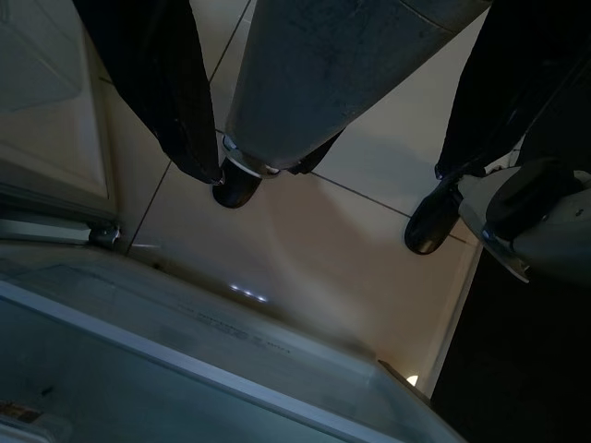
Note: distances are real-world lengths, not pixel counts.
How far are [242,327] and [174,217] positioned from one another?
22.5 centimetres

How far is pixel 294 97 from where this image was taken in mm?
151

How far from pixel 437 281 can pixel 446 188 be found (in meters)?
0.162

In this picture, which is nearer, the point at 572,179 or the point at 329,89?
the point at 329,89

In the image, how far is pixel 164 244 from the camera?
1.960ft

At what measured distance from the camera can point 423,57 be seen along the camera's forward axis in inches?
4.43

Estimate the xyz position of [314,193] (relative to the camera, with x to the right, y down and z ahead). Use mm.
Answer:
(30, -65, 626)

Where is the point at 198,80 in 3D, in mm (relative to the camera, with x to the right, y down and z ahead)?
(-23, -35, 85)

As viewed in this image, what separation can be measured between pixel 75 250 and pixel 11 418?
250 millimetres

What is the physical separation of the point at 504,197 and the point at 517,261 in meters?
0.062

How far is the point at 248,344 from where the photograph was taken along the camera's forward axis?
44.5 centimetres

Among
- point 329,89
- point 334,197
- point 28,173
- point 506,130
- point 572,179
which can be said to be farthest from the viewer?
point 334,197

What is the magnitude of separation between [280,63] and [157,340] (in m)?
0.271

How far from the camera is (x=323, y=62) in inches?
4.81

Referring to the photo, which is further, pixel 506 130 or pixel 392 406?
pixel 392 406

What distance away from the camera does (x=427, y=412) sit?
39.1 centimetres

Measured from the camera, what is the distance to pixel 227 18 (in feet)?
2.027

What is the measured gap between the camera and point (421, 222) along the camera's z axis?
622 mm

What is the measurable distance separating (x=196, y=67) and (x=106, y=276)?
0.476 metres

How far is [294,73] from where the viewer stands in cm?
13.4

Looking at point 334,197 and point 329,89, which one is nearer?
point 329,89

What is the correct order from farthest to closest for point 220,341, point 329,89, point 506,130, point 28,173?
point 220,341 > point 28,173 > point 329,89 > point 506,130

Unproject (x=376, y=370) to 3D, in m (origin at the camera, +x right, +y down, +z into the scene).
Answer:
(0.115, 0.203, 0.534)
